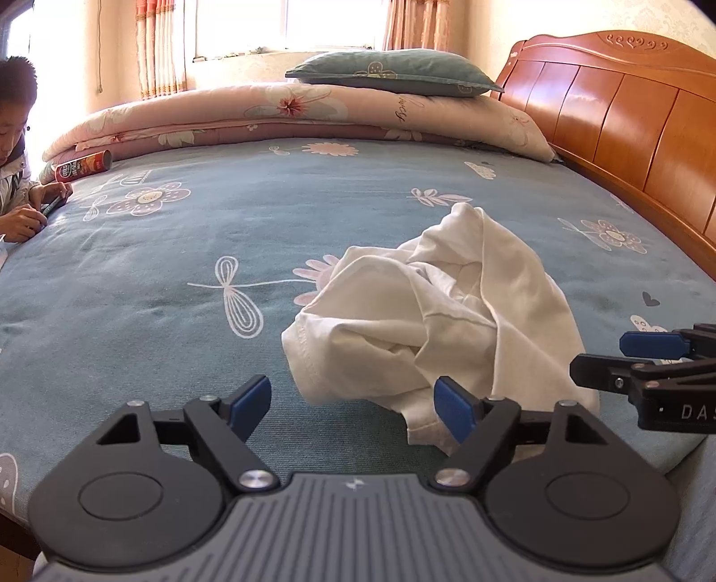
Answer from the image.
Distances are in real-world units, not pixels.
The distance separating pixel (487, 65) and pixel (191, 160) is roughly 2.08 metres.
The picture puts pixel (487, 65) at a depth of 1.73 metres.
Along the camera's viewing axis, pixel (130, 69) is 1.67 metres out.
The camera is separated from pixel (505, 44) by 1.46 metres.
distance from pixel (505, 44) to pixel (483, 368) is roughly 2.27 metres
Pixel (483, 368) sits 0.17 metres from the camera.
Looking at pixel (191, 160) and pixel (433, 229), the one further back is pixel (191, 160).
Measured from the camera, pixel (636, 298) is 0.36 metres away.
